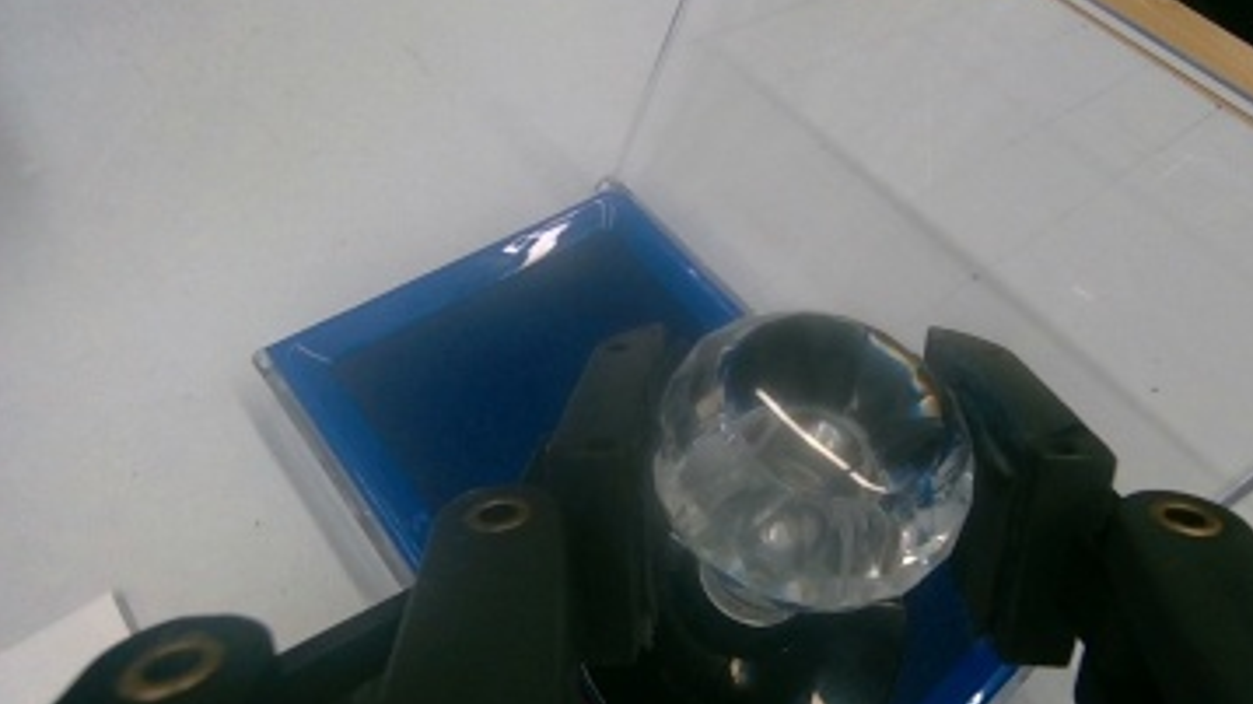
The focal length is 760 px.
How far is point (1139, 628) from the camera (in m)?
0.062
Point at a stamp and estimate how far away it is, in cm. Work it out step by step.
Position in the image: (810, 464)
Endpoints: (654, 487), (969, 437)
Apparent span = sqrt((969 - 654)^2 + (487 - 437)^2) = 319 px
Actual span: about 3.5 cm
Depth = focal length * actual span / apparent span = 760 * 3.5 / 319 = 8.3 cm
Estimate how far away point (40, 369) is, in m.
0.150
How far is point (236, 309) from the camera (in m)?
0.165
